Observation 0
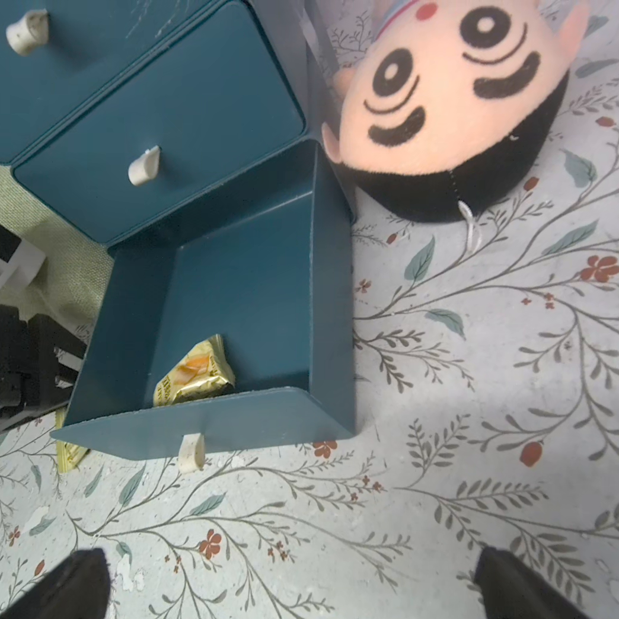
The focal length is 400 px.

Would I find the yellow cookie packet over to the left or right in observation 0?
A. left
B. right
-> A
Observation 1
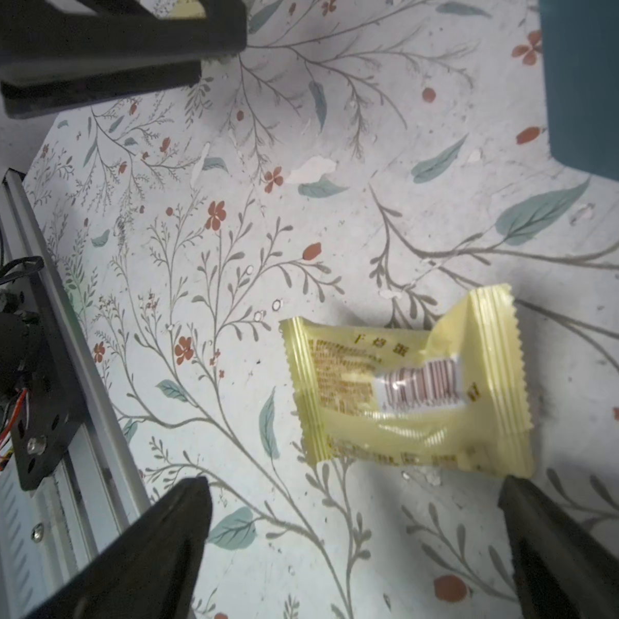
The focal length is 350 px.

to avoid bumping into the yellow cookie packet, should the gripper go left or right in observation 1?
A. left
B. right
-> A
